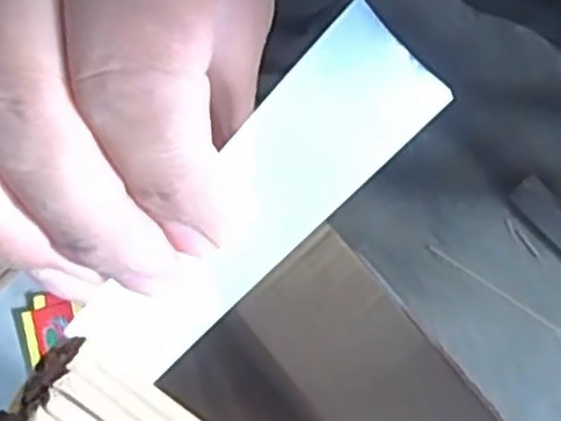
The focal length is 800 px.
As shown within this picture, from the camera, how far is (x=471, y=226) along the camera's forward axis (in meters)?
0.808

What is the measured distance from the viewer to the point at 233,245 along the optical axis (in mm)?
170

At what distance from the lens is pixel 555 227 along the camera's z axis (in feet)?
2.602

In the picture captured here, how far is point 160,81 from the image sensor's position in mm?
137

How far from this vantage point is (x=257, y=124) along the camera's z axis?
0.520ft

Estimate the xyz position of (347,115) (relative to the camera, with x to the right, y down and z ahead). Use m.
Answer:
(0.013, -0.018, 0.152)

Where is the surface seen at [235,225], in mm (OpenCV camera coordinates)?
(-9, 3, 168)

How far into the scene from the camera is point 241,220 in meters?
0.167

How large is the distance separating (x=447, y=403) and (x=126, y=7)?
42.3 cm

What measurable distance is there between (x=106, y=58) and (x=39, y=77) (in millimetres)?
12

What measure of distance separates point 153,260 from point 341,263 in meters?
0.363

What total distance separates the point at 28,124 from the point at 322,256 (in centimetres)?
39.0

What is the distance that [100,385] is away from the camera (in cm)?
17.0

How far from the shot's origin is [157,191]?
15.2cm

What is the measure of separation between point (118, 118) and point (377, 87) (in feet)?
0.156

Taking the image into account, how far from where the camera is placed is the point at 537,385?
777 mm

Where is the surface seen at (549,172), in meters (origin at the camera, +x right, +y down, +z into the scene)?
(0.282, -0.040, 0.845)

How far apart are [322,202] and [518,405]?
67.7 cm
